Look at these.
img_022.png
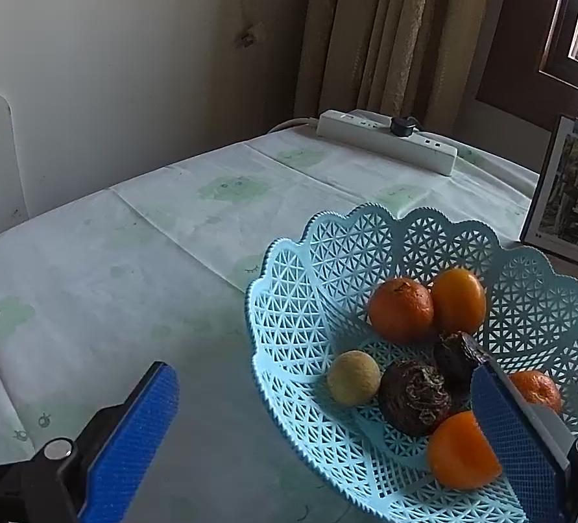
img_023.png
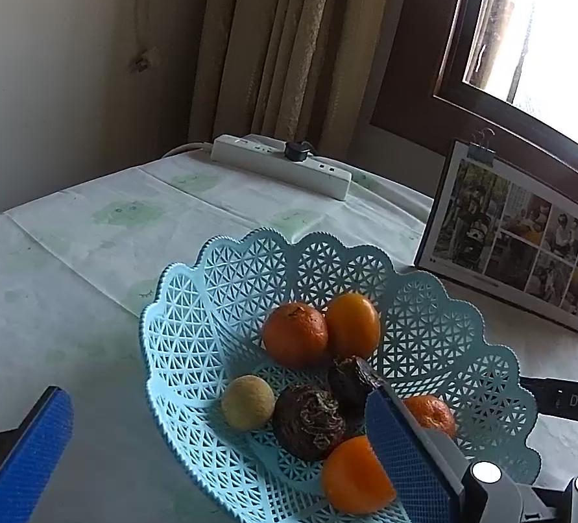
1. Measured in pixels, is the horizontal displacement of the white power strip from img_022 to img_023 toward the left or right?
Left
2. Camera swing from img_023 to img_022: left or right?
Left
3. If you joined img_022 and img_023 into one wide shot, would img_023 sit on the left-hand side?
No
